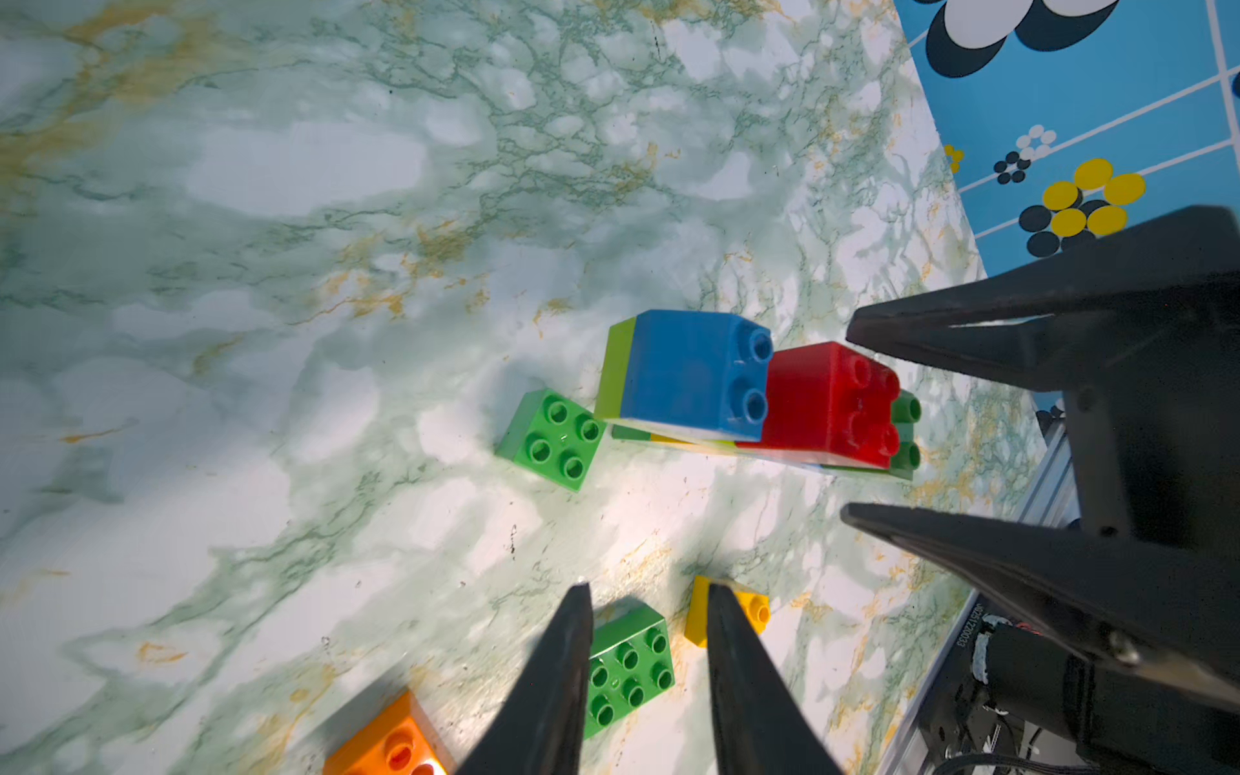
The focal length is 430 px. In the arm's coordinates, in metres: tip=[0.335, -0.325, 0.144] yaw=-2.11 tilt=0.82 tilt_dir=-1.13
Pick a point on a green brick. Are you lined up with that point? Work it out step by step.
Green brick: at (553, 437)
Spot straight below the gripper: (500, 525)
Gap right in the picture: about 0.010 m
Gap up in the picture: about 0.038 m
Picture right, in the arm's axes = (cos(yaw), sin(yaw)) = (cos(-2.11), sin(-2.11)) = (-0.513, -0.858)
Picture up, in the arm's axes = (-sin(yaw), cos(yaw)) = (0.858, -0.513)
Move = gap right * picture right + gap up * picture up = 0.010 * (-0.513, -0.858) + 0.038 * (0.858, -0.513) = (0.027, -0.028) m
Goal = tip + move = (0.335, -0.325) + (0.027, -0.028) = (0.362, -0.353) m
Distance to move = sqrt(0.027^2 + (-0.028)^2) = 0.039 m
Lined up (within 0.02 m)? 0.039 >= 0.02, so no
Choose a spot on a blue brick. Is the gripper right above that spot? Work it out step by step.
Blue brick: at (699, 356)
Spot straight below the gripper: (500, 525)
Gap right in the picture: about 0.022 m
Gap up in the picture: about 0.056 m
Picture right, in the arm's axes = (cos(yaw), sin(yaw)) = (cos(-2.11), sin(-2.11)) = (-0.513, -0.858)
Picture up, in the arm's axes = (-sin(yaw), cos(yaw)) = (0.858, -0.513)
Move = gap right * picture right + gap up * picture up = 0.022 * (-0.513, -0.858) + 0.056 * (0.858, -0.513) = (0.037, -0.048) m
Goal = tip + move = (0.335, -0.325) + (0.037, -0.048) = (0.372, -0.373) m
Distance to move = sqrt(0.037^2 + (-0.048)^2) = 0.061 m
Lined up (within 0.02 m)? 0.061 >= 0.02, so no
